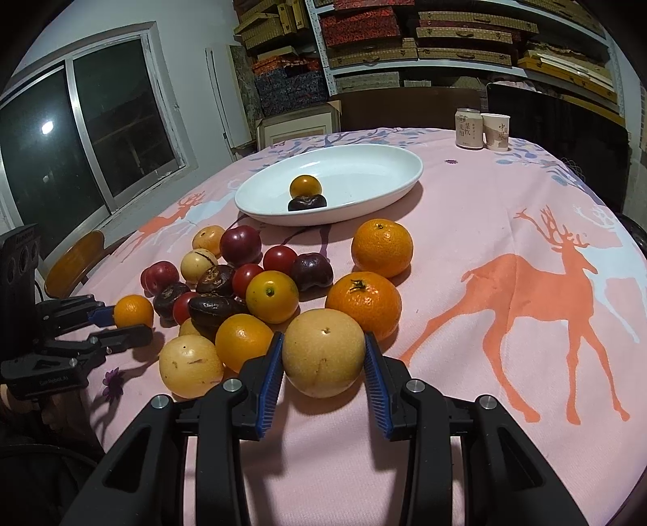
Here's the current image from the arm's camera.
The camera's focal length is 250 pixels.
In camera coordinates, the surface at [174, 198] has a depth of 123.3 cm.
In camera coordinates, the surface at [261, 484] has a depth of 8.6 cm.
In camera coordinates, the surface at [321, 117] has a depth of 130.4 cm.
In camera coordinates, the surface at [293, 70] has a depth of 133.7 cm.
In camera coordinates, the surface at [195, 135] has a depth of 122.0 cm.
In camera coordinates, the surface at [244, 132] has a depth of 152.1 cm.
